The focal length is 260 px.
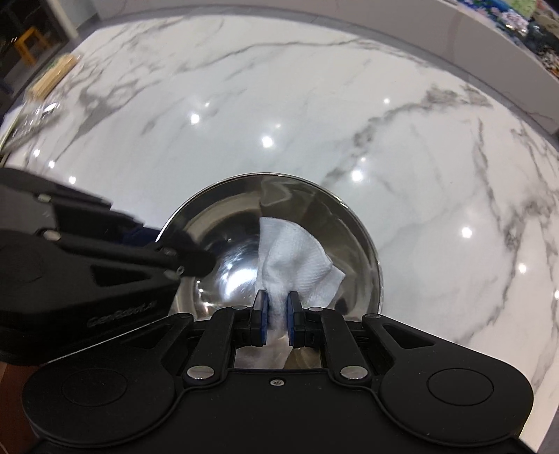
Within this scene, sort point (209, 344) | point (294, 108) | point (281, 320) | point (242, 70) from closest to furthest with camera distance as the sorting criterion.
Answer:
point (209, 344), point (281, 320), point (294, 108), point (242, 70)

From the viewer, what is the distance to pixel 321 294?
5.68 inches

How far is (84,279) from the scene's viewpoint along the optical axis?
6.4cm

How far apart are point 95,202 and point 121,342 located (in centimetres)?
10.1

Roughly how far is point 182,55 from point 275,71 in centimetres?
16.0

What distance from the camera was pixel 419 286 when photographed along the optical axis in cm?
19.5

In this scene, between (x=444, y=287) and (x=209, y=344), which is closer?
(x=209, y=344)

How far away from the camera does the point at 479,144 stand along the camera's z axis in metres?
0.24

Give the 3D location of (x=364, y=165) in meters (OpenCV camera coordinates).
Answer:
(0.081, -0.066, 0.231)

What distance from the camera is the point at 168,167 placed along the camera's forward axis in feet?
0.80

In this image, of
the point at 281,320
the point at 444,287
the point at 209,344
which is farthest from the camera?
the point at 444,287

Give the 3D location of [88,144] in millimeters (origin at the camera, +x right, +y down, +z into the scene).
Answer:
(-253, -121, 266)

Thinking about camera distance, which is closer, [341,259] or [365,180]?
[341,259]

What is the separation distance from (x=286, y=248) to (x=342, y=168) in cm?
12.4

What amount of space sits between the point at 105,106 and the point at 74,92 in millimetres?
150

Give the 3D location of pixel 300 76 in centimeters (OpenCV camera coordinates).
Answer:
(2.7, -19.1, 27.3)

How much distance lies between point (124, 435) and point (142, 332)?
1.90 inches

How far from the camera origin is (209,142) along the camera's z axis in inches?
9.77

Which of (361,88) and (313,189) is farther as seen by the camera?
(361,88)

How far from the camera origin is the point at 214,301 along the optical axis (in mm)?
162

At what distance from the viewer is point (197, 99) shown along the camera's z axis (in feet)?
0.89

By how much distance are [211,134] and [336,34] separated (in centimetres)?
26.3

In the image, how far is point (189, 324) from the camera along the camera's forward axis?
3.28 inches
